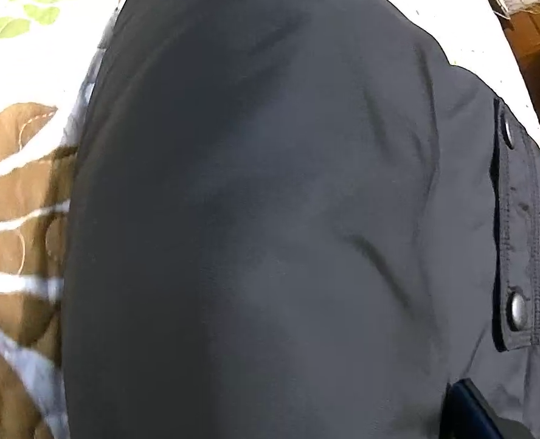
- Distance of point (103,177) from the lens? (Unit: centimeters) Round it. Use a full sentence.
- The range from the camera to point (103,177) is 8 cm.
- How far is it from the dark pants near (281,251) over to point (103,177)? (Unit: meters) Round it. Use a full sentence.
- The actual distance between the dark pants near (281,251) and point (103,177) is close to 0.04 m.
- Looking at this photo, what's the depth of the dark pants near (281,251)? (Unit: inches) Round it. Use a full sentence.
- Seen from the camera, the dark pants near (281,251) lies at a depth of 3 in.
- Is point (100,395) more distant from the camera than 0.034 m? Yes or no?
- yes
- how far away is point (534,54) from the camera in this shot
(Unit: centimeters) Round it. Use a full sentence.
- From where the picture was taken, point (534,54) is about 157 cm away.
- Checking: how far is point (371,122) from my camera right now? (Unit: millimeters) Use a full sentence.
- Relative to the camera, point (371,122) sits at a depth of 93 mm.
